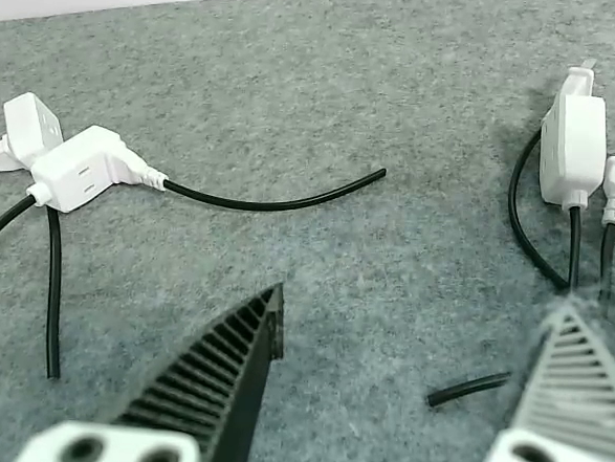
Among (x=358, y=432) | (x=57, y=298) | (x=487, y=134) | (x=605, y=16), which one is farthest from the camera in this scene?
(x=605, y=16)

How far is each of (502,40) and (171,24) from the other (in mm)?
248

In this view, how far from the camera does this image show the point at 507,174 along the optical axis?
0.804 ft

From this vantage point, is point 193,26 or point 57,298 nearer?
point 57,298

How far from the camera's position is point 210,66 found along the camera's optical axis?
0.34 meters

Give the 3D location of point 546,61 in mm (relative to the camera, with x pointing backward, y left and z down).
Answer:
(-298, -149, -106)

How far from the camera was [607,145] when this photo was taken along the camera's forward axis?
25.0 cm

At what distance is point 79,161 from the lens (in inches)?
9.64

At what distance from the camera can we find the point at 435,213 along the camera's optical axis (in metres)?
0.23

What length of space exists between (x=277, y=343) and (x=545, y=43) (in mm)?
291

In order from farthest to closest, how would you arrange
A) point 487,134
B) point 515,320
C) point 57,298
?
point 487,134, point 57,298, point 515,320

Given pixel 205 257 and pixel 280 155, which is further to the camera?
pixel 280 155

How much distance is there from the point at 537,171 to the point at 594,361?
0.574 ft

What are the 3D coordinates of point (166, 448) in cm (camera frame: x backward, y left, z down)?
(-7.3, 2.2, 3.4)

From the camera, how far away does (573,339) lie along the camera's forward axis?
9.6 centimetres

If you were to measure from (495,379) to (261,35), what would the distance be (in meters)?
0.29

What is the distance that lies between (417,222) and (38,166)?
0.637ft

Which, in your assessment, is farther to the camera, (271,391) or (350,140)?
(350,140)

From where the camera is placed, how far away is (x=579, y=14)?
324 millimetres

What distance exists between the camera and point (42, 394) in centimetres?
19.9

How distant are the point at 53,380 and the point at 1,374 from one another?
0.03 m

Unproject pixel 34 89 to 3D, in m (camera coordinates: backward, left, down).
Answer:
(-0.343, 0.199, -0.103)

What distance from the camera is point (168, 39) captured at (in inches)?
14.32
